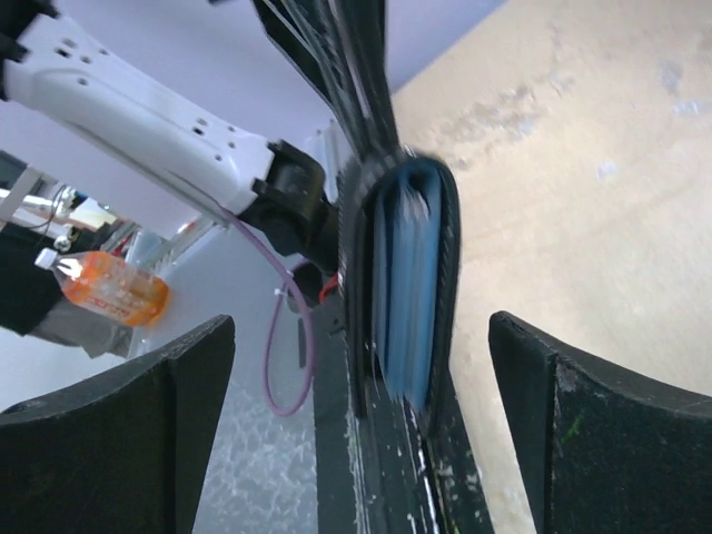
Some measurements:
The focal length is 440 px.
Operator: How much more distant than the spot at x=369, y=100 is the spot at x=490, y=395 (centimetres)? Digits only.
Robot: 18.8
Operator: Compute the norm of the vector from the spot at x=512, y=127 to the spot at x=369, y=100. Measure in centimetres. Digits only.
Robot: 35.2
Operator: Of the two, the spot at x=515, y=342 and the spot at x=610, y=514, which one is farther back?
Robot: spot at x=515, y=342
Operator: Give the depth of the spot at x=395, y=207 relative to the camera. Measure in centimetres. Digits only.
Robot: 10.4
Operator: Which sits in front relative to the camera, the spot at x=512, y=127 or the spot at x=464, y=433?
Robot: spot at x=464, y=433
